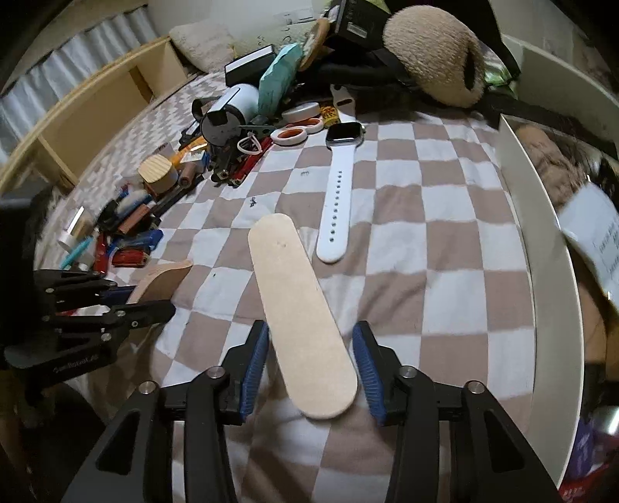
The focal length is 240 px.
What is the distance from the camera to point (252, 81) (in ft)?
0.94

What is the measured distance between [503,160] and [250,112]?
30.4 cm

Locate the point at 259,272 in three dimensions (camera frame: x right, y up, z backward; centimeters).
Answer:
(-3.1, -0.4, -13.7)

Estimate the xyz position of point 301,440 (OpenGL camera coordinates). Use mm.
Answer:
(-5, -88, -97)

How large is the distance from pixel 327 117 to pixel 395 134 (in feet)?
0.29

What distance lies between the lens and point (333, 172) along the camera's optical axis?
0.634ft

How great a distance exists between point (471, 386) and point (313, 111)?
31.4 cm

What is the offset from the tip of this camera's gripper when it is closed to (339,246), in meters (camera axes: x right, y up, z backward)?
(0.016, 0.049, -0.022)

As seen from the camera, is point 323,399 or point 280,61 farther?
point 280,61

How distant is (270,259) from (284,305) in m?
0.04

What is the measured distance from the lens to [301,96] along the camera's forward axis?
0.937ft

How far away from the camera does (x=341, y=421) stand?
0.10 m

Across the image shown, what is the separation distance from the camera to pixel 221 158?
0.799 feet

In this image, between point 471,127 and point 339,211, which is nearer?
point 339,211

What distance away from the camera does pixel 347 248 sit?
0.492 ft

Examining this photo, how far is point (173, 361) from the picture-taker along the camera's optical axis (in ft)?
0.44

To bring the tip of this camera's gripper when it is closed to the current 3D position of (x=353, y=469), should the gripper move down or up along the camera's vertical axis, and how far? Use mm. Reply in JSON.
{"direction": "down", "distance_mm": 63}

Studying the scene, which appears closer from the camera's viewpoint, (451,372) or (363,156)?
(451,372)

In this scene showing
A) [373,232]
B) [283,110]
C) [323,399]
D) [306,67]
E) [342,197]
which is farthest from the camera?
[283,110]

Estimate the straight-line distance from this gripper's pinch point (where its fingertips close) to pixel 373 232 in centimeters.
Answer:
7.4

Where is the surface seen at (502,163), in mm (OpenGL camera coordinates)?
(176, 95, -152)

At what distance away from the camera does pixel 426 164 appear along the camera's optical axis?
17.4cm

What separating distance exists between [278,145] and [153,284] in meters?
0.20

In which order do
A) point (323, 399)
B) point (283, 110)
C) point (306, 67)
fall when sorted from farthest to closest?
1. point (283, 110)
2. point (306, 67)
3. point (323, 399)

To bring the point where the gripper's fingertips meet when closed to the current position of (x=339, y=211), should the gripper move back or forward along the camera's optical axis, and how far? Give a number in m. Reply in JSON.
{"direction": "forward", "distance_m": 0.038}

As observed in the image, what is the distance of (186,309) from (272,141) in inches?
8.27

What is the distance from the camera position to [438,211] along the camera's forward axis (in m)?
0.15
